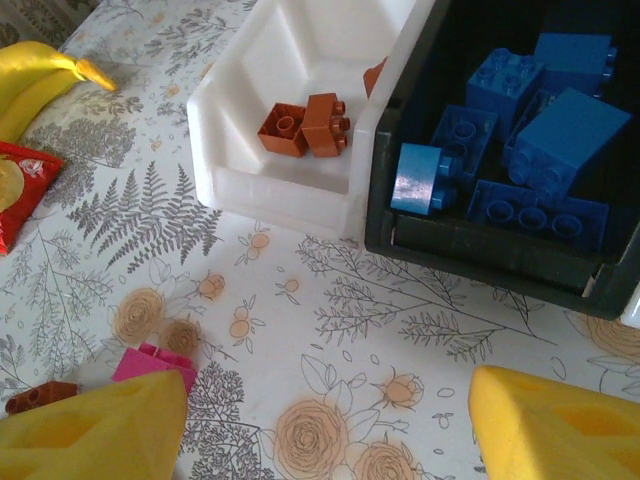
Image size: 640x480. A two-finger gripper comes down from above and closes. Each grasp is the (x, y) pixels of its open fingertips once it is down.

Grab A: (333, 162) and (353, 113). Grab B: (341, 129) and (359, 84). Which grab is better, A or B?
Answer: A

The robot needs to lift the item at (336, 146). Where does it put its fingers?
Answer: [[298, 134], [367, 135]]

